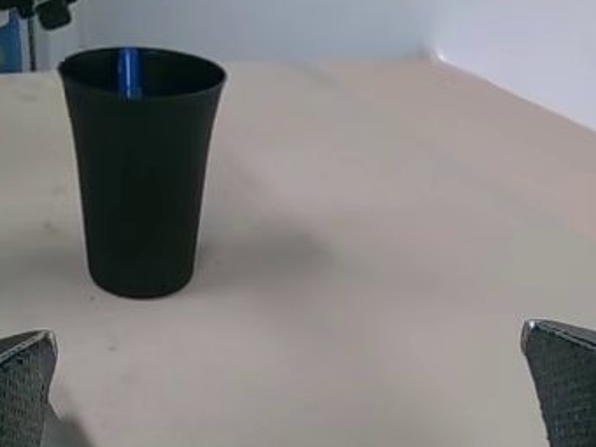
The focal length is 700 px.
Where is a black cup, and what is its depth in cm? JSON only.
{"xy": [141, 177], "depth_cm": 32.9}
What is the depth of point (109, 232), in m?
0.350
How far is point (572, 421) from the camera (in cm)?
8.9
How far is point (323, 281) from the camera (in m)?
0.395
